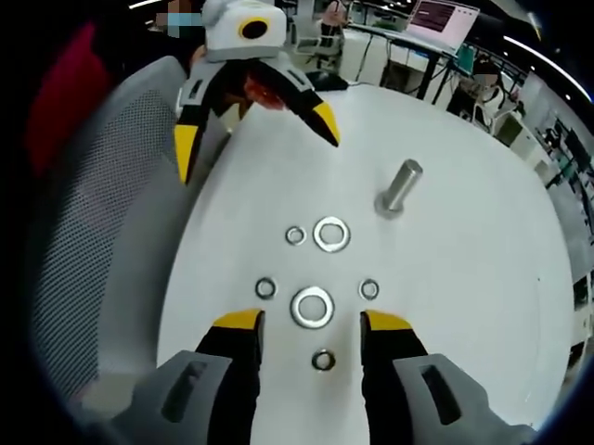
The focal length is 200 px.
Compute the depth of the spot at (369, 80) in camera coordinates. Give it in cm. Tell me briefly.
Answer: Somewhere near 145.5 centimeters.
Q: distance between the large washer @ (313, 307) and the spot at (248, 68), in cm? Tell me briefly.
Answer: Somewhere around 23.3 centimeters.
Less than 30 centimeters between the lens and the spot at (248, 68)? Answer yes or no.
Answer: yes
Depth estimate for the large washer @ (313, 307), please. Give it in cm. Answer in a sentence.
Answer: That's 15.3 centimeters.
please estimate depth for the spot at (221, 197)
Give it in cm. Tell me briefly.
Answer: 20.1 centimeters from the camera.
Please tell me the depth of the spot at (355, 253) as seen from the camera. Give it in cm. Tell me briefly.
Answer: Estimated at 17.7 centimeters.
